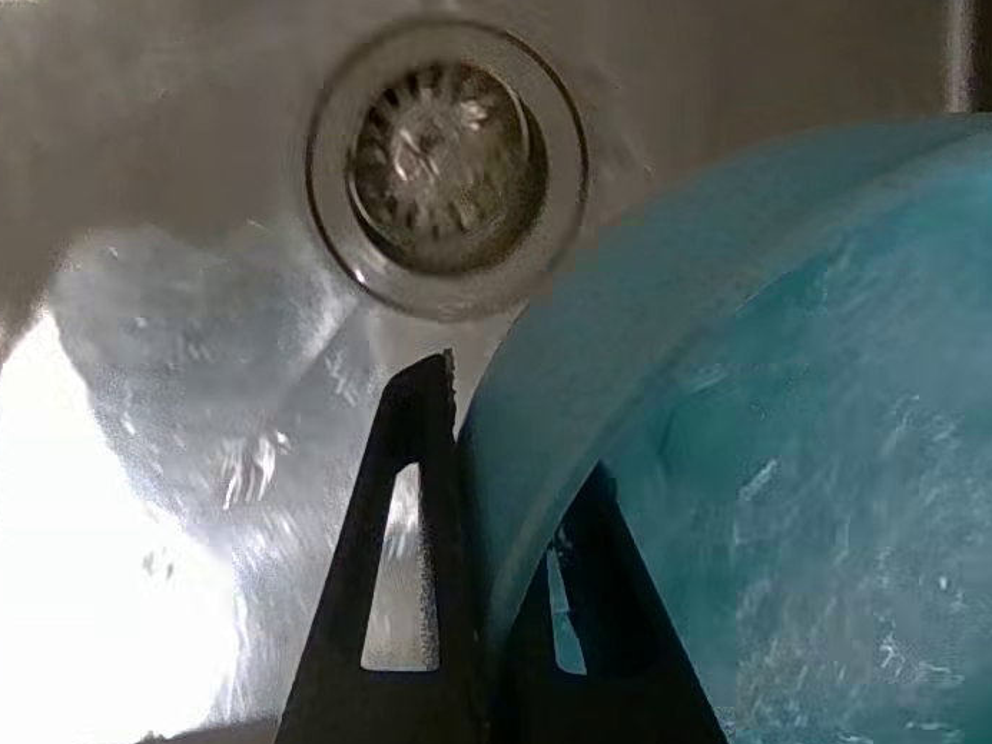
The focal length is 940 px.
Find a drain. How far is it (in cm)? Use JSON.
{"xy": [448, 150], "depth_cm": 36.5}
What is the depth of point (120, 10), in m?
0.332
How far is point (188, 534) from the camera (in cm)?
36.3
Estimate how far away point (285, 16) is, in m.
0.344
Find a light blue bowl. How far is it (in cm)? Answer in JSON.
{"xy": [906, 361], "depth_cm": 15.1}
